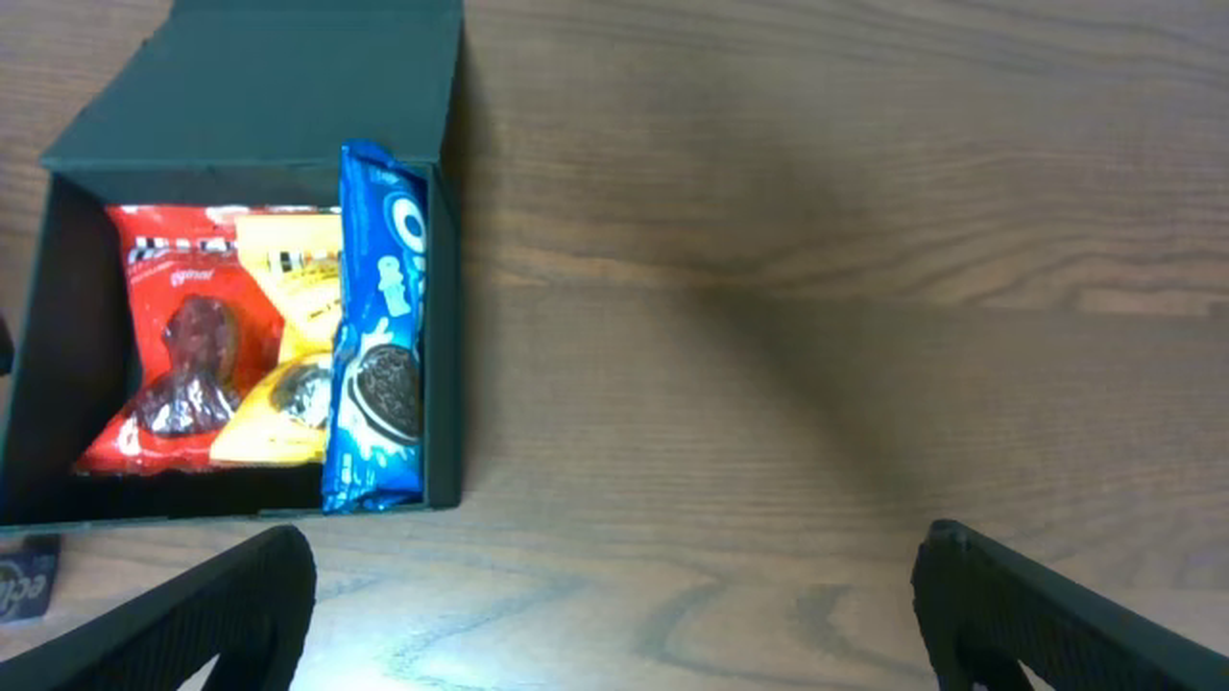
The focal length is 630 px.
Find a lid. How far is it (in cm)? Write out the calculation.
Pixel: (262, 79)
Opposite edges: (108, 86), (451, 76)
Size in pixels = √((451 - 108)² + (86 - 76)²) = 343 px
Real size ≈ 19.7 cm
Distance from the camera = focal length × real size / size in pixels = 630 × 19.7 / 343 = 36.2 cm
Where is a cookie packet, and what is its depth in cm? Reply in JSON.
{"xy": [373, 452], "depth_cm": 27.3}
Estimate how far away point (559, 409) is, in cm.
38.5
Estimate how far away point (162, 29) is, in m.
0.408
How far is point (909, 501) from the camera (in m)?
0.386
